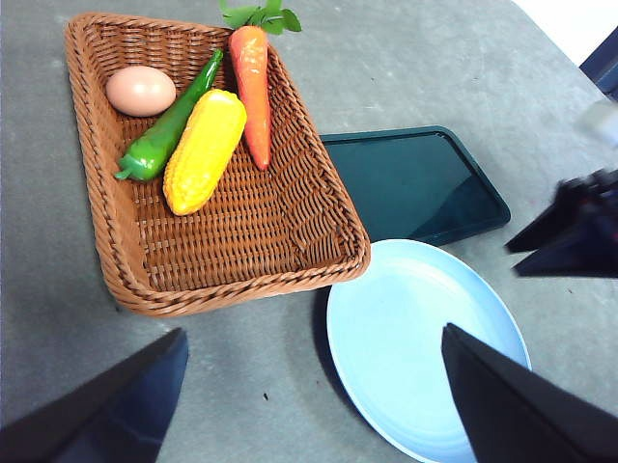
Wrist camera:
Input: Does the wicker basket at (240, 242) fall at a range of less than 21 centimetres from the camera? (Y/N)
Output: N
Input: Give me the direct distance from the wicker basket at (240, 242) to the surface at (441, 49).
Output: 57.2 centimetres
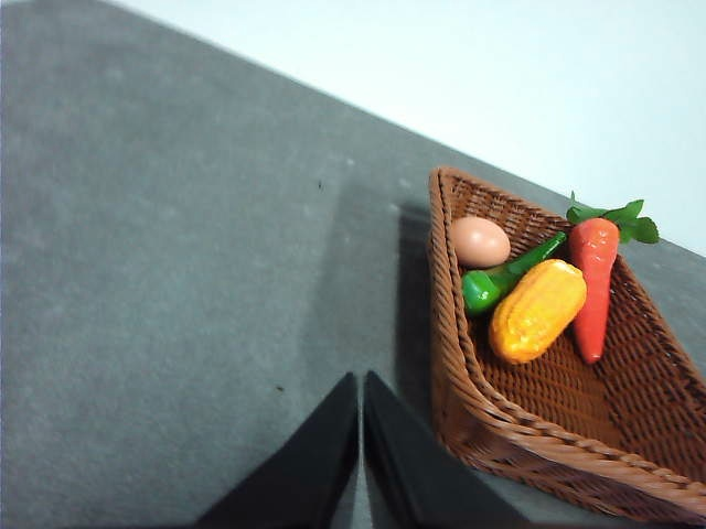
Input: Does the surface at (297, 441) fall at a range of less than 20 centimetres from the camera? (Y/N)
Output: Y
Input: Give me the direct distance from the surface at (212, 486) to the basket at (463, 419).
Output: 11.9 centimetres
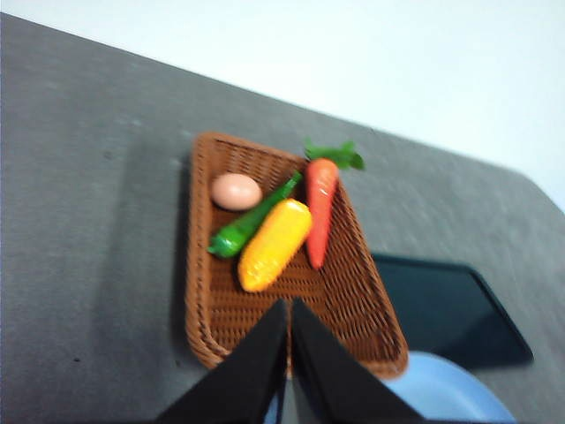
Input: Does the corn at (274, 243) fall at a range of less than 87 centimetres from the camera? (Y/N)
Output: Y
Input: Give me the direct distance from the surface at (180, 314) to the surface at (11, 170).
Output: 22.2 centimetres
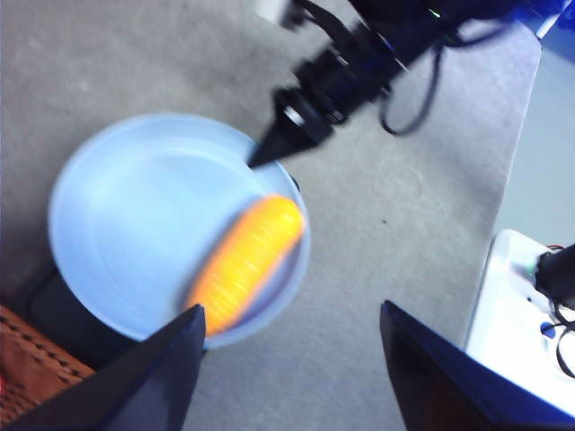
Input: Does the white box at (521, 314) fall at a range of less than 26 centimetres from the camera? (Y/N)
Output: N
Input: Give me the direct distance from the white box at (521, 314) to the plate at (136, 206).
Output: 42.7 centimetres
